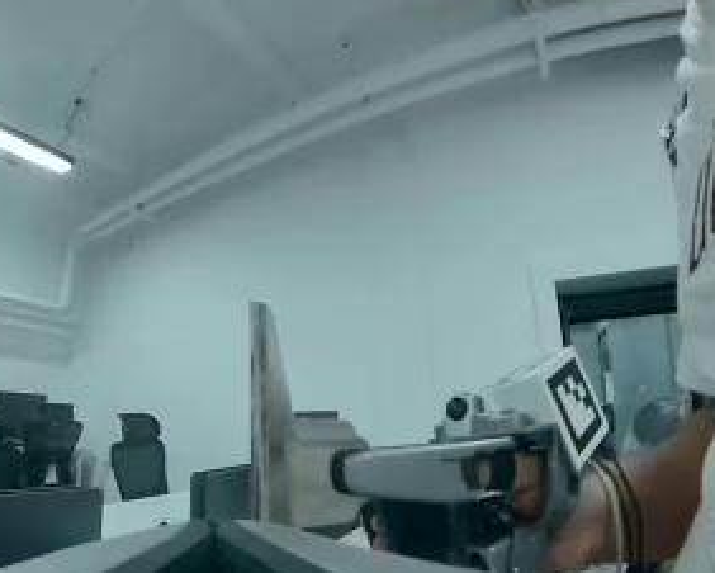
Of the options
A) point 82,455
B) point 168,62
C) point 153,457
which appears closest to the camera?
point 153,457

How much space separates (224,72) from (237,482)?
2.576 metres

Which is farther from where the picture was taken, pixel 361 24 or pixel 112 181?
pixel 112 181

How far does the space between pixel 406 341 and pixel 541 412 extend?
1.892 meters

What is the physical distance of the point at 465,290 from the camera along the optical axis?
2081 mm

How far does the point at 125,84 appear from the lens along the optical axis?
2278 mm

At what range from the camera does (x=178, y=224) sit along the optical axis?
3140 mm

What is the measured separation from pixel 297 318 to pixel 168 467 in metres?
1.578

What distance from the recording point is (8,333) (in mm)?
2719

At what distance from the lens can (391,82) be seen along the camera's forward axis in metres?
2.056

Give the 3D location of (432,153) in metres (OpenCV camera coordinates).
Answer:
(0.462, -0.782, 2.363)

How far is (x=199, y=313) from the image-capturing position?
2759mm

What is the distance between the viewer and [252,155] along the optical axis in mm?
2501

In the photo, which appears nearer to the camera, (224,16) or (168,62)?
(224,16)

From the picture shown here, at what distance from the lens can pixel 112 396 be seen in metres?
2.940

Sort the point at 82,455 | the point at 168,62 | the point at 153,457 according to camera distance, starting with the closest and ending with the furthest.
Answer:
the point at 153,457 < the point at 168,62 < the point at 82,455

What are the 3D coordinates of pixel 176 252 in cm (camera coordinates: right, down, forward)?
(-153.3, -33.3, 306.6)

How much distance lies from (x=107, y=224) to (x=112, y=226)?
55 millimetres

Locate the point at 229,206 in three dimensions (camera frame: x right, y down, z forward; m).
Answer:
(-0.977, -0.658, 2.926)

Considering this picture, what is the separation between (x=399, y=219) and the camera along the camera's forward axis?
2332 mm

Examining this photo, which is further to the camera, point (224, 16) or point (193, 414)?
point (193, 414)

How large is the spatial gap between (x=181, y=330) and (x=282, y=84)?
1994mm

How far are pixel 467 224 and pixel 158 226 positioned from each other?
2661mm
